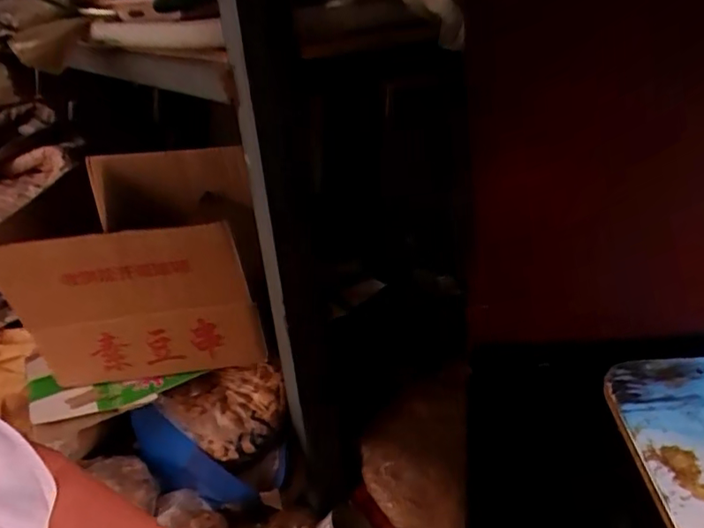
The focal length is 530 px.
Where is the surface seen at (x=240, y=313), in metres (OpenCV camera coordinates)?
(-0.142, 0.064, 0.699)

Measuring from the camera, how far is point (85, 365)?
73.3cm

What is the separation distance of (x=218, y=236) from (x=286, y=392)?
25.6 cm

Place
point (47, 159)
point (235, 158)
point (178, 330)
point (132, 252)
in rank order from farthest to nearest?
point (47, 159) > point (235, 158) > point (178, 330) > point (132, 252)

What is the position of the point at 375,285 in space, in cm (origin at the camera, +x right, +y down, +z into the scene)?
(4.1, 3.7, 89.8)

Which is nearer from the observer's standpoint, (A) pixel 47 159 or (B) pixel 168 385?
(B) pixel 168 385

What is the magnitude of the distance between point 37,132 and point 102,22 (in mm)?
580

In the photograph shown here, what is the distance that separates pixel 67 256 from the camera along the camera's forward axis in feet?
2.11

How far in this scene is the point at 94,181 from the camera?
892 mm

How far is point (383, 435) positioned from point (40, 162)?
2.706 ft

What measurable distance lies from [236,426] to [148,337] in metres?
0.17

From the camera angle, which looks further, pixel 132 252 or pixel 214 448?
pixel 214 448

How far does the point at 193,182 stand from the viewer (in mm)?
856

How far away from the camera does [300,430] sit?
30.76 inches

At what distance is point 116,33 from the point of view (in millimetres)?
680

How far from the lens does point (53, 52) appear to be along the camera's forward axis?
0.78 m

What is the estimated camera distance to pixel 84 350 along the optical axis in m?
0.72

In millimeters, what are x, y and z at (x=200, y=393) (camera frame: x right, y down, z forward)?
(-212, 183, 770)

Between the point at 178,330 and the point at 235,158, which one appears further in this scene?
the point at 235,158

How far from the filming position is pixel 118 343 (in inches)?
28.25

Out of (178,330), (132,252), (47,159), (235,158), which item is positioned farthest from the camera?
(47,159)

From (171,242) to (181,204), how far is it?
0.835 feet

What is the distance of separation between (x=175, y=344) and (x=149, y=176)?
284 mm
